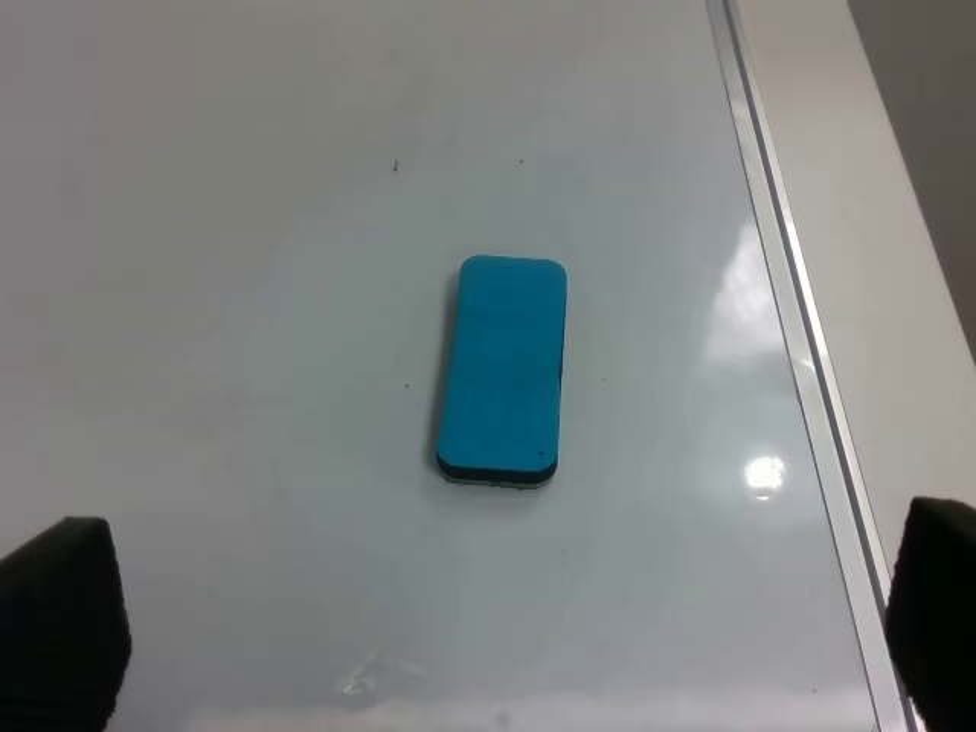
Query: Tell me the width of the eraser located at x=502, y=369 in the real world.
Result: Around 4.9 cm
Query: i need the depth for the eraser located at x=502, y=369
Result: Around 39.6 cm
